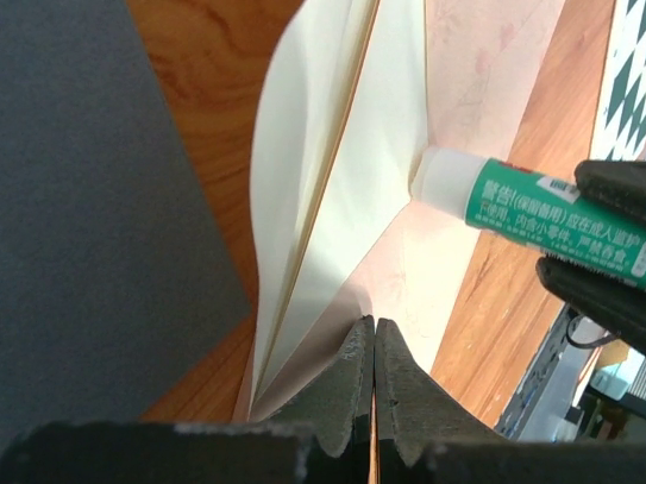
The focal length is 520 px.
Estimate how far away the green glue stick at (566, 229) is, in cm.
12.6
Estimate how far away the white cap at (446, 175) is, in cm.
13.9
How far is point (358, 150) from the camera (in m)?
0.118
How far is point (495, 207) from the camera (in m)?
0.129
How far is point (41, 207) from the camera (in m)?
0.066
